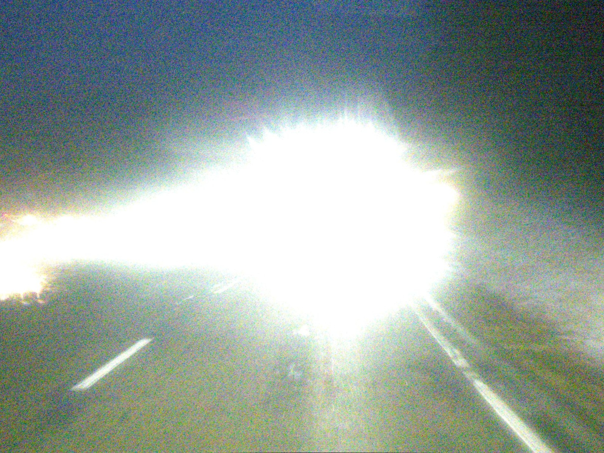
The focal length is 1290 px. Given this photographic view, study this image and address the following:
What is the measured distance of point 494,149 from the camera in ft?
202

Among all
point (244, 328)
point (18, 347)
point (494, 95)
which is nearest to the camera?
point (18, 347)

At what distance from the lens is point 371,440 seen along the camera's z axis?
8.48 meters

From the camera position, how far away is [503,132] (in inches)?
2429

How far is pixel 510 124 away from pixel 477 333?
4724cm

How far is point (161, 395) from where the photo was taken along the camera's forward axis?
34.3 feet

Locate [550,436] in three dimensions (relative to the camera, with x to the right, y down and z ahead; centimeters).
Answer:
(165, 139, 857)

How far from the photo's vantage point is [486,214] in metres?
61.8

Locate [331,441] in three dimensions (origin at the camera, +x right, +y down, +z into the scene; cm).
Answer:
(19, 139, 845)

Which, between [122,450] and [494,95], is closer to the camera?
[122,450]

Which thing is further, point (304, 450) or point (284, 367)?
point (284, 367)

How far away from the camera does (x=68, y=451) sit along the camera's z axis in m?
7.94

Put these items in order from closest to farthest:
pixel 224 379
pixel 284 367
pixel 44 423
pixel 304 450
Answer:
1. pixel 304 450
2. pixel 44 423
3. pixel 224 379
4. pixel 284 367

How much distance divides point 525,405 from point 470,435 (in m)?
1.38

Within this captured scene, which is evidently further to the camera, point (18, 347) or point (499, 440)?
point (18, 347)

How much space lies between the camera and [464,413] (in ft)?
31.5

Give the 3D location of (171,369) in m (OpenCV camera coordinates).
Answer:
(-1.21, 1.31, 11.98)

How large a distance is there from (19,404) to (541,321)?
8.45 metres

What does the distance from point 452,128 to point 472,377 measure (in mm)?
50646

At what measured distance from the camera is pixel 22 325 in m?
16.0

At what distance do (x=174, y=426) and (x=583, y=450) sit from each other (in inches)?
111

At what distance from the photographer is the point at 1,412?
31.6 feet

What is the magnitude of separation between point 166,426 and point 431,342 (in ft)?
18.8
